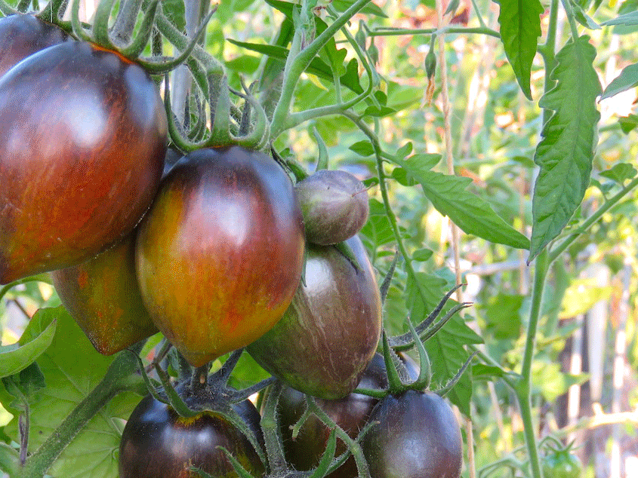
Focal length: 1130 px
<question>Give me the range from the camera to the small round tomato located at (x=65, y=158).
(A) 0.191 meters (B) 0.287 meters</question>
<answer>(A)</answer>
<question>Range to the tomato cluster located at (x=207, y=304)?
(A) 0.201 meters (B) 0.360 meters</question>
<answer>(A)</answer>
